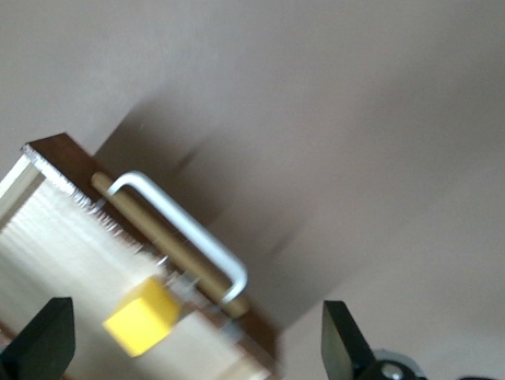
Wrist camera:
Along the gripper's axis, how far is the handle @ <188, 226> ahead of the jaws, in centimetres? Answer in JSON. Answer: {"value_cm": 25.2}
I want to know the distance between the gripper fingertips and the block @ <142, 321>. I need it in centimetres. Answer in JSON. Answer: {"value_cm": 29.2}
For alignment with the handle @ <188, 226>, would you move the gripper left or right? Answer in JSON. Answer: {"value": "left"}
